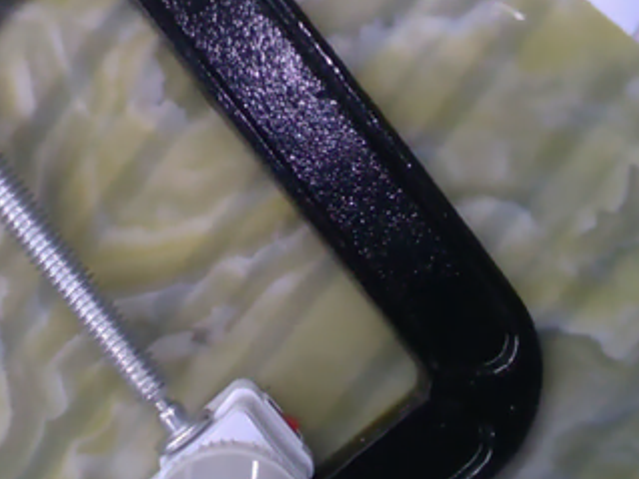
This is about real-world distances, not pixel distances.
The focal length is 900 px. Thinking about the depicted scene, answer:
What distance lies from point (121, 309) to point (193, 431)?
70 millimetres

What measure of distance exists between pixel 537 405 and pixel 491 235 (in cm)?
6.6

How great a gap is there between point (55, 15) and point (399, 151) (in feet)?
0.449

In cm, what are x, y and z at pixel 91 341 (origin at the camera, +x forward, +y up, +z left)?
(33.8, -3.9, 8.7)

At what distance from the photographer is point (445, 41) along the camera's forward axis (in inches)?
13.51

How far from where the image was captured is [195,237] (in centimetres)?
34.0

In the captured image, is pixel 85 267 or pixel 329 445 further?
pixel 329 445

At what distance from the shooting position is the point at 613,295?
35.2 cm

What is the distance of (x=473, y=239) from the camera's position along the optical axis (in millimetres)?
337

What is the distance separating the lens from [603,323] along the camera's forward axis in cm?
35.2

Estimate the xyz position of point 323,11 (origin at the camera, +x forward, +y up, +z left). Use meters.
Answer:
(0.339, 0.085, -0.001)

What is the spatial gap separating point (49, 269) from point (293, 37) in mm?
120

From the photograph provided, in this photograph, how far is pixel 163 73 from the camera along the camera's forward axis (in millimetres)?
336

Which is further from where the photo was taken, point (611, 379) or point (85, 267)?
point (611, 379)

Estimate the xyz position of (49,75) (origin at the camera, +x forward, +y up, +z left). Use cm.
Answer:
(33.2, 6.1, 10.1)

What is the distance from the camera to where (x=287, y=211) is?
34.2 centimetres

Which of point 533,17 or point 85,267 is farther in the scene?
point 533,17

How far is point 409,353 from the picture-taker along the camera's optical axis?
1.133ft

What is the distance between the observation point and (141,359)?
0.324 m

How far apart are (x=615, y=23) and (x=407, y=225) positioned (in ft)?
0.356

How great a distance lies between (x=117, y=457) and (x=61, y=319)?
0.057 meters
